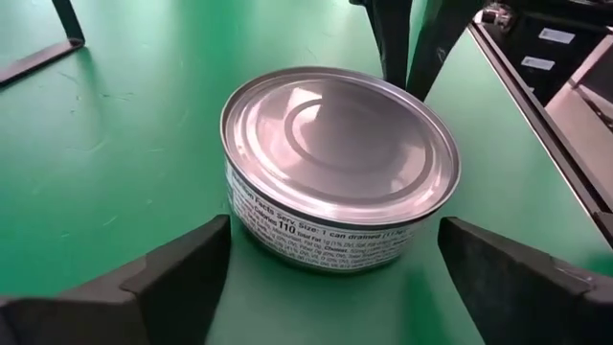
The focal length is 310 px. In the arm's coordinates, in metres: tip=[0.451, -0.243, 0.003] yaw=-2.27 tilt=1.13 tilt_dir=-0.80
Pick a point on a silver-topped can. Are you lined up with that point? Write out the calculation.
Silver-topped can: at (343, 157)
Where the gripper would land, going straight down: (337, 229)
Gap right in the picture ≈ -0.003 m
Gap up in the picture ≈ 0.013 m
Picture right, in the arm's axes = (cos(yaw), sin(yaw)) = (cos(-2.27), sin(-2.27)) = (-0.644, -0.765)
Picture up, in the arm's axes = (-sin(yaw), cos(yaw)) = (0.765, -0.644)
Move = gap right × picture right + gap up × picture up = -0.003 × (-0.644, -0.765) + 0.013 × (0.765, -0.644) = (0.012, -0.006) m
New position = tip + move = (0.451, -0.243) + (0.012, -0.006) = (0.463, -0.249) m
Length of the move = √(0.012² + (-0.006)²) = 0.013 m
Lined up (within 0.02 m)? 0.013 < 0.02, so yes
